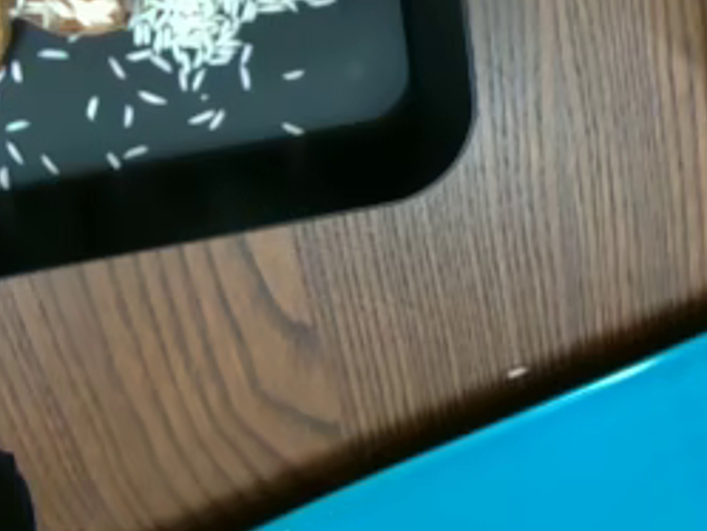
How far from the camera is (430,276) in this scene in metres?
0.295

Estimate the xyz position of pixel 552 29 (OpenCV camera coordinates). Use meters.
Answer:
(0.059, -0.070, 0.266)

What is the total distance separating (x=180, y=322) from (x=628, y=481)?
171 millimetres

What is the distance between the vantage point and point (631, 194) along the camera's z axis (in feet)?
0.958

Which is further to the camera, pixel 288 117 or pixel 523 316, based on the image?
pixel 523 316

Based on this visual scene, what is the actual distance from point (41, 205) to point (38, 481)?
0.305 ft

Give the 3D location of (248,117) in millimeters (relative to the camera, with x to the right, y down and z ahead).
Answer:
(-29, -42, 266)

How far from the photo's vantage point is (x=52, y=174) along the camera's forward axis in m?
0.267

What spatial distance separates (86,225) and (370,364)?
99 millimetres

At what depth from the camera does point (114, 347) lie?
291mm

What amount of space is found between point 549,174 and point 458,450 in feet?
0.324

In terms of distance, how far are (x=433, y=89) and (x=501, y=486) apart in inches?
5.87

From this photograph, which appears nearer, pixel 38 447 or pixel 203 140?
pixel 203 140

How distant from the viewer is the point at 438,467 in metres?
0.321

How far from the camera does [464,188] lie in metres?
0.284

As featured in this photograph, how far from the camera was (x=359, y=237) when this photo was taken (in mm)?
286

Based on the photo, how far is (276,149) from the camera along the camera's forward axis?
270mm

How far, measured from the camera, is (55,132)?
26.2 centimetres

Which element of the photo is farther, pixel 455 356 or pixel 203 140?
pixel 455 356

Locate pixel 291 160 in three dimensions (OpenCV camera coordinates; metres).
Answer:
(-0.017, -0.031, 0.269)

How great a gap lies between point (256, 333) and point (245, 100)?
0.244ft
